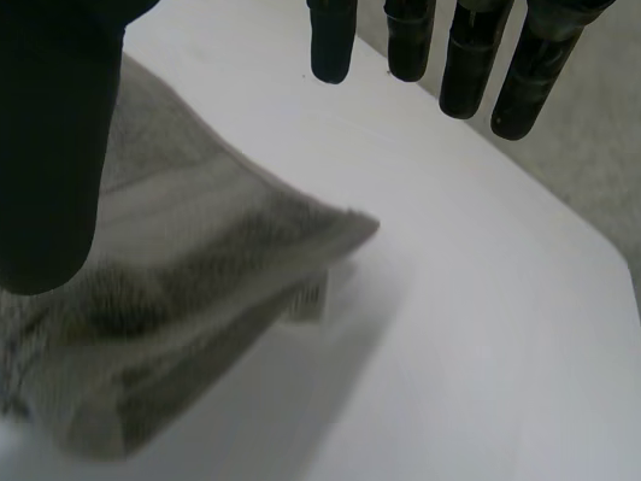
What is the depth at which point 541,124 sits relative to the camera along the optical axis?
1.985 feet

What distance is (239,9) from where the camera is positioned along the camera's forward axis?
48.0cm

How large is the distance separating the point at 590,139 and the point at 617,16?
0.451ft

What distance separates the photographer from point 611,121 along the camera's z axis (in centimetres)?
57.1

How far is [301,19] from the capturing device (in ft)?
1.869

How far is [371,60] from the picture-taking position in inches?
23.76

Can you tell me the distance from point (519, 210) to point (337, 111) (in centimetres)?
24.1

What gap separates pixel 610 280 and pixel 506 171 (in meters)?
0.171

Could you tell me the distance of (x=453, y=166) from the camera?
1.663 ft

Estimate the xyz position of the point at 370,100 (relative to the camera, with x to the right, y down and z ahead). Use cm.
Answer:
(5.3, -14.7, 50.2)

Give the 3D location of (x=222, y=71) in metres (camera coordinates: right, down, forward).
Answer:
(-0.076, -0.131, 0.369)

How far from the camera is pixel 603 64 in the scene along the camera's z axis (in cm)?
55.1

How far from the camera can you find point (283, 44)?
0.476 metres

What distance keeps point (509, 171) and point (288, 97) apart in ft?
1.084

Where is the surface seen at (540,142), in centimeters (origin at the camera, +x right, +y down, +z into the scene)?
(28.4, -12.6, 61.5)

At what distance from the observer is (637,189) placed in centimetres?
58.8
